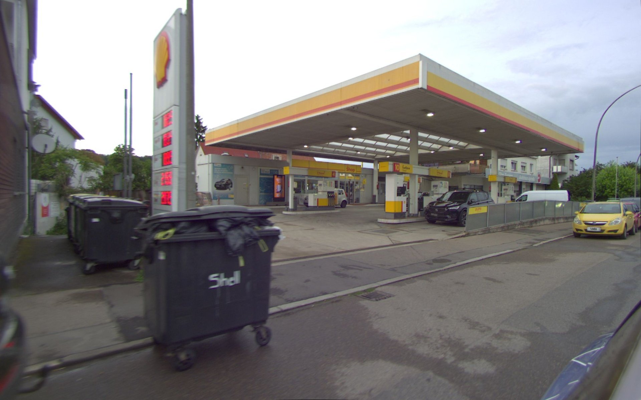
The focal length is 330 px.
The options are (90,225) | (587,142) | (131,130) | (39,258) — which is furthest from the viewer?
(587,142)

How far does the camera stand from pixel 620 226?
12904 mm

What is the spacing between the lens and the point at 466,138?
21.5 meters

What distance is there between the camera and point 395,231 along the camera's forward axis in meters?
13.3

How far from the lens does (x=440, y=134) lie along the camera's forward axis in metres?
19.9

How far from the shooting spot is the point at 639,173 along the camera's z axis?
46275 millimetres

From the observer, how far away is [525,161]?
44.1 m

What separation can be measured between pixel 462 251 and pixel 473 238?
2.89 m

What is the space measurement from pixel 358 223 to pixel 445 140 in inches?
501

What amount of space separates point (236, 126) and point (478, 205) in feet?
47.0

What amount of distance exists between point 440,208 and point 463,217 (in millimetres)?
1030

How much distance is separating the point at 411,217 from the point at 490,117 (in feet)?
19.5

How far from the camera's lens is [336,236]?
1184 centimetres

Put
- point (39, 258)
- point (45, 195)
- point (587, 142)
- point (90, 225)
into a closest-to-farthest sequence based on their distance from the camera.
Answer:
1. point (90, 225)
2. point (39, 258)
3. point (45, 195)
4. point (587, 142)

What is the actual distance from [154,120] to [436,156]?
2946 centimetres

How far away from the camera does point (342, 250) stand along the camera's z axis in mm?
9142

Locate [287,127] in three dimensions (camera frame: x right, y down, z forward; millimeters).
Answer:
(-1664, -3768, 18973)

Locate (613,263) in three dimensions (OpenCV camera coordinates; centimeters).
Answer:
(688, 151, 768)

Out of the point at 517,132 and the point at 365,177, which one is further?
the point at 365,177

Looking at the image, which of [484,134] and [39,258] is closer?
[39,258]

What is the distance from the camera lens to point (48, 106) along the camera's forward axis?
1415 inches

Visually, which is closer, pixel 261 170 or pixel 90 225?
pixel 90 225

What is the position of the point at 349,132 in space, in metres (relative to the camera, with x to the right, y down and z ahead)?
(2.02, -3.76, 20.23)
